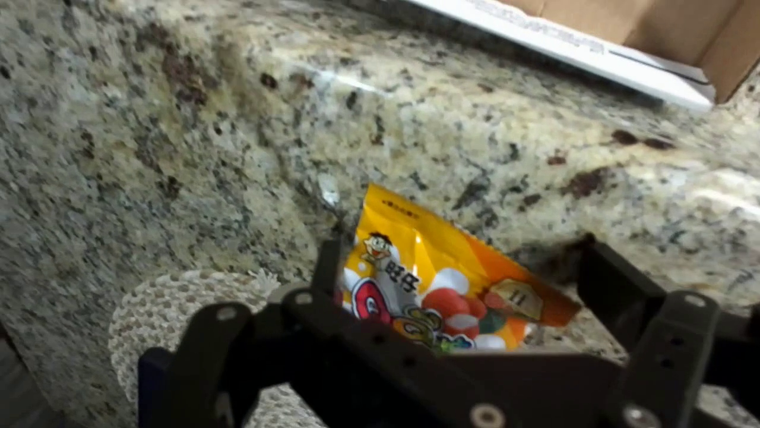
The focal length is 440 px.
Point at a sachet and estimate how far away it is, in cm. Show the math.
Position in the image: (415, 255)
Endpoints: (353, 243), (527, 335)
Size in the image = √((527 - 353)² + (335 - 243)²) = 197 px
Actual size ≈ 7.8 cm
Distance from the camera = focal length × actual size / size in the image = 440 × 7.8 / 197 = 17.4 cm
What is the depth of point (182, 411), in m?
0.079
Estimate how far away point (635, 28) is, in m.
0.212
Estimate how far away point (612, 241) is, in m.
0.151
